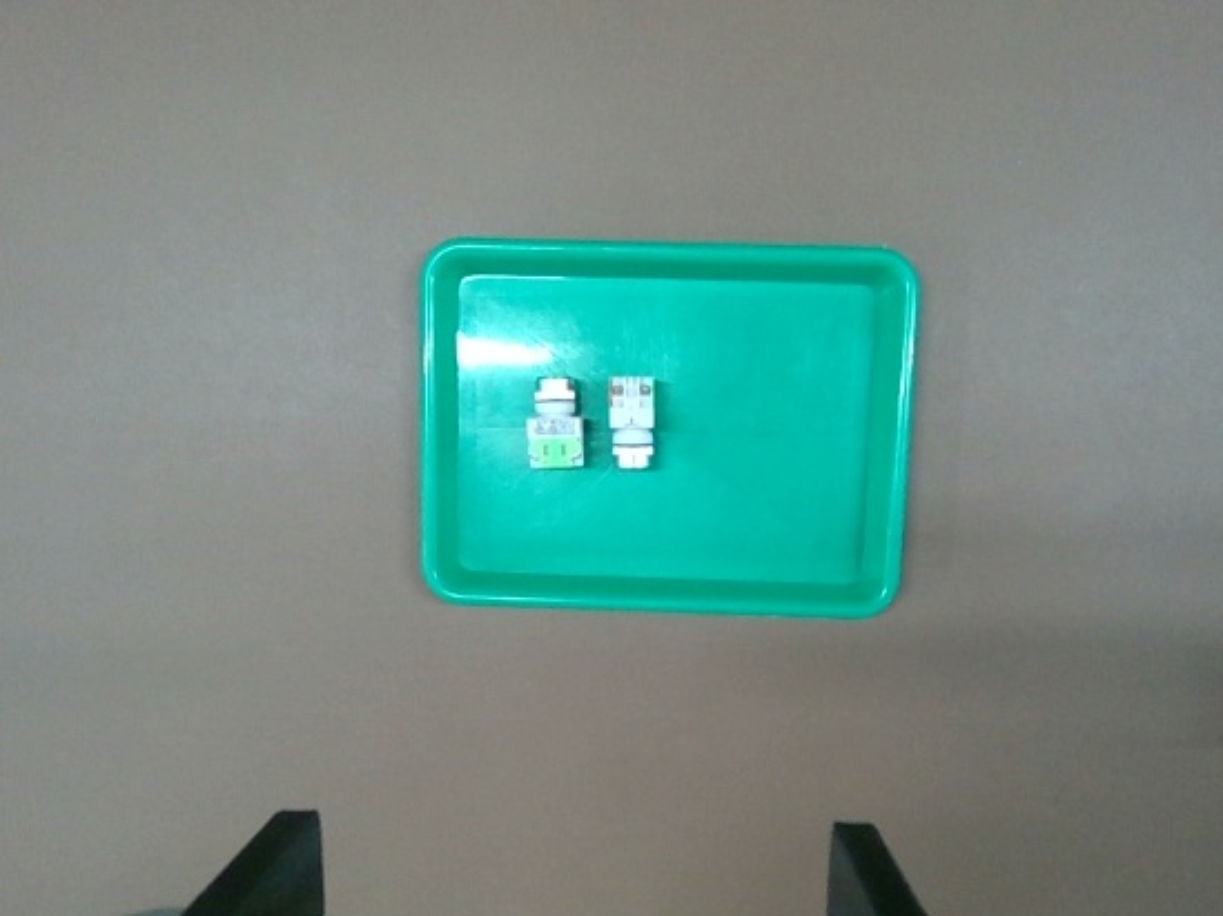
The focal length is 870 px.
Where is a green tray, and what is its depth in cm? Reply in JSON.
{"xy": [769, 502], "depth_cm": 62.5}
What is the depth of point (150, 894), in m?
0.683
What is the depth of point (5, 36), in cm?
59.6
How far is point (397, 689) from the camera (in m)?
0.654
